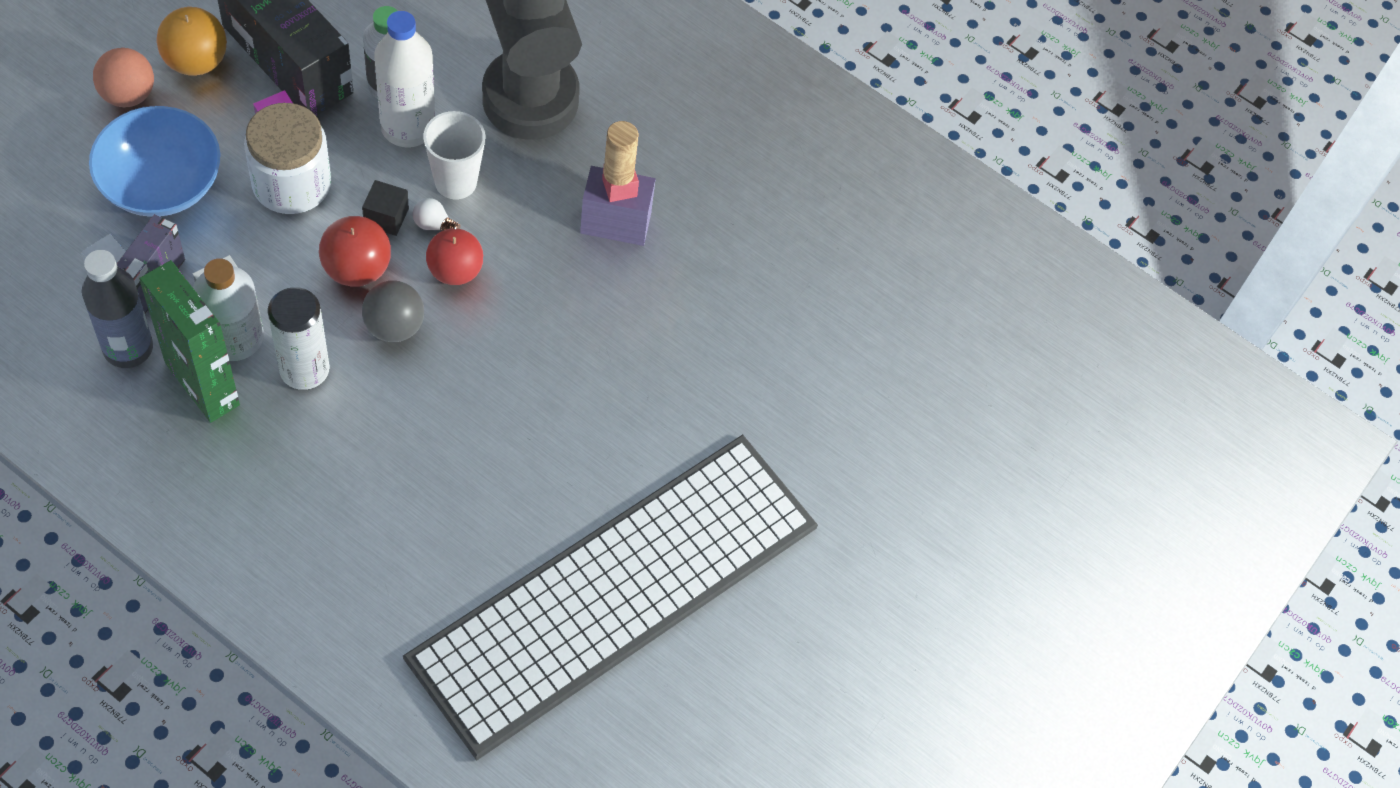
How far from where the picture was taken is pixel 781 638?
2.060 m

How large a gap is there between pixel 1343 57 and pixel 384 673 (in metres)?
2.438

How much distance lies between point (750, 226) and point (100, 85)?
0.747m

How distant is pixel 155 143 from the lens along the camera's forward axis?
2.256 meters

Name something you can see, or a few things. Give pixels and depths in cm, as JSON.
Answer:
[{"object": "block", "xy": [386, 206], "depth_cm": 221.2}, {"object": "bottle", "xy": [404, 82], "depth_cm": 218.8}]

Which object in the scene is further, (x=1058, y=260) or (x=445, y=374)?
(x=1058, y=260)

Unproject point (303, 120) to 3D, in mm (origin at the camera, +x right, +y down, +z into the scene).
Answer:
(-432, -298, 2181)

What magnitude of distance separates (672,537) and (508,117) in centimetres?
54.4

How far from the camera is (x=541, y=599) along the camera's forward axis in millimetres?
2037

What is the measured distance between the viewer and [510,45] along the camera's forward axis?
216.3 centimetres

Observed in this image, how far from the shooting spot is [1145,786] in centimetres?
202.1

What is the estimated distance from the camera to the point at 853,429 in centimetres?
218.0

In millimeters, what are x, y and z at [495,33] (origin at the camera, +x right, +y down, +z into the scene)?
(-244, -430, 2383)

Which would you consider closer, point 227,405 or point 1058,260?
point 227,405

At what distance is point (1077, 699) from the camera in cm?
205.8

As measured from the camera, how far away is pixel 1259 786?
3.023m

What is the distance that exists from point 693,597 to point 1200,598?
0.543 meters

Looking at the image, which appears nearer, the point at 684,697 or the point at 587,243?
the point at 684,697
